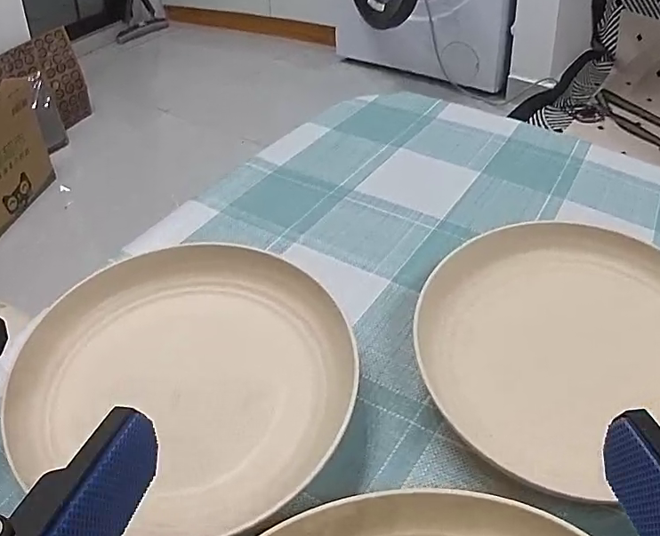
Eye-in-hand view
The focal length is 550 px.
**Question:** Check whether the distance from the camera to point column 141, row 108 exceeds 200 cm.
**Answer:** no

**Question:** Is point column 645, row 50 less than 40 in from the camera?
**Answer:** no

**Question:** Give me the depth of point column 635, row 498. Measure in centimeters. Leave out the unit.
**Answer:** 8.6

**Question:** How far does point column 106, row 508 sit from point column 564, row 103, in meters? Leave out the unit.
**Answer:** 1.700

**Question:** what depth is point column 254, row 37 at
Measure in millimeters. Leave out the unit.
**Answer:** 2142

